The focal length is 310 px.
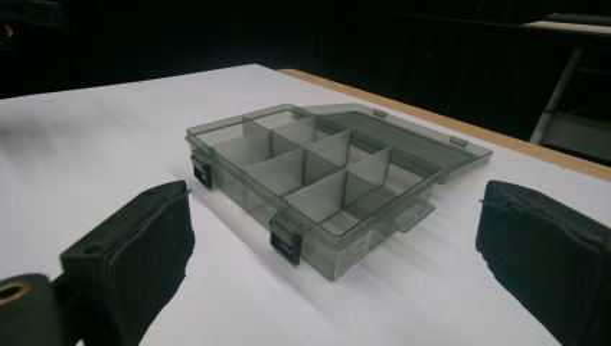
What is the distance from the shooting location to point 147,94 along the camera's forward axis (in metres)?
0.500

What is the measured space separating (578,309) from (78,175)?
0.359 meters

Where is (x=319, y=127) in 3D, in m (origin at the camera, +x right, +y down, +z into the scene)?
(0.017, -0.051, 0.348)

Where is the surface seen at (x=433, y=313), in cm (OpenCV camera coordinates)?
(7.8, 8.5, 18.9)

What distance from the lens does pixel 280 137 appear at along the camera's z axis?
0.296m

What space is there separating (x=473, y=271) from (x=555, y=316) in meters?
0.169

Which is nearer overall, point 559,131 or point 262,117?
point 262,117

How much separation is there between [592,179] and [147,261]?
44.6cm

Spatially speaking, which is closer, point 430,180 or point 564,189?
point 430,180

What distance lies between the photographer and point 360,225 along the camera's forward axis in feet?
0.617

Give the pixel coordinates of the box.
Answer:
(317, 179)

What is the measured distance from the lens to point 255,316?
0.181 meters

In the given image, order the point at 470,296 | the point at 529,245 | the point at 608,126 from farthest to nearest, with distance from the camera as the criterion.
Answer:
the point at 608,126 → the point at 470,296 → the point at 529,245

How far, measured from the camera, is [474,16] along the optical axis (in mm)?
1599

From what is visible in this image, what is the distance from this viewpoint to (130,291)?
0.062 meters

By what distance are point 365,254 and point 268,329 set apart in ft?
0.276

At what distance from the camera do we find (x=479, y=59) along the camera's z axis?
5.470 ft

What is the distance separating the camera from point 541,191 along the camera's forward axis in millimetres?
317
